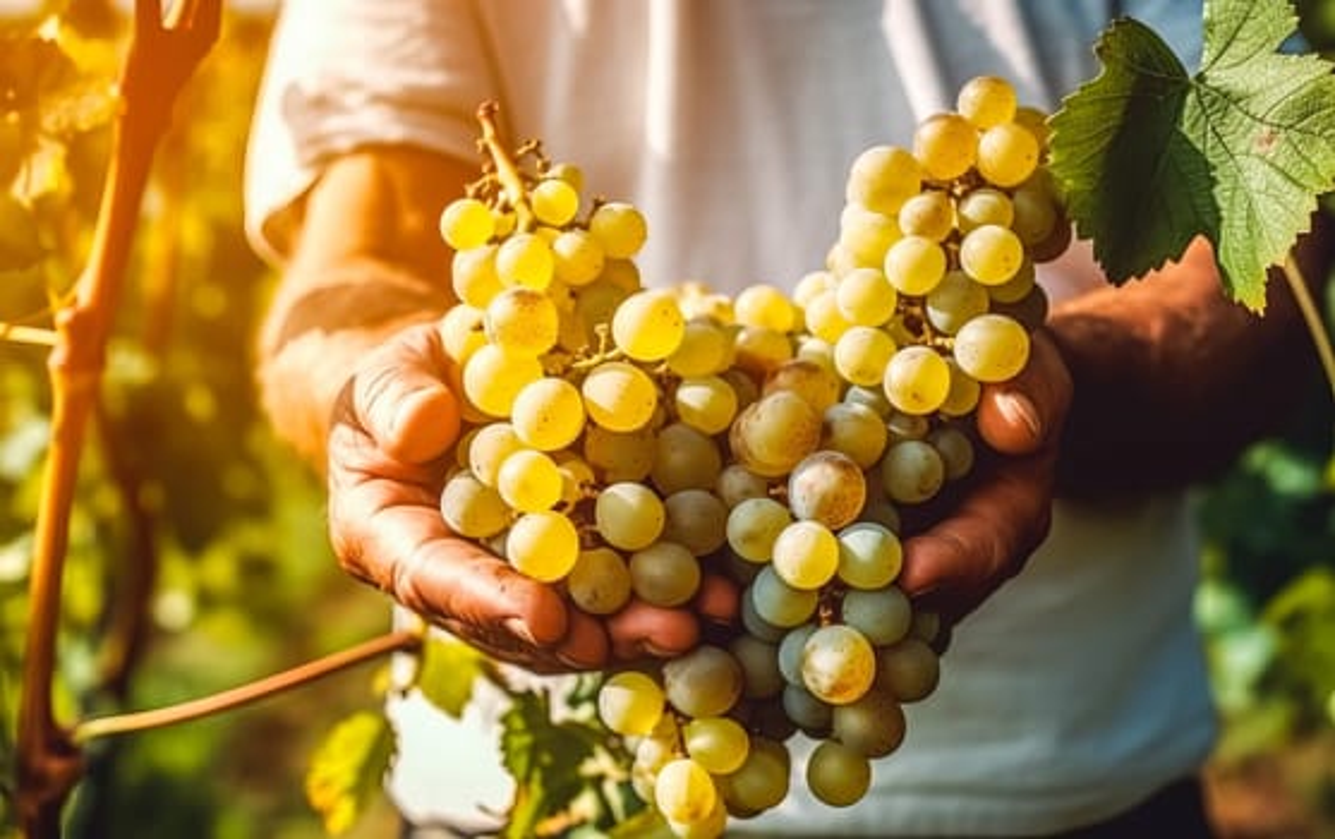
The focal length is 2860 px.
the green grape at (x=775, y=432) real width - 2 centimeters
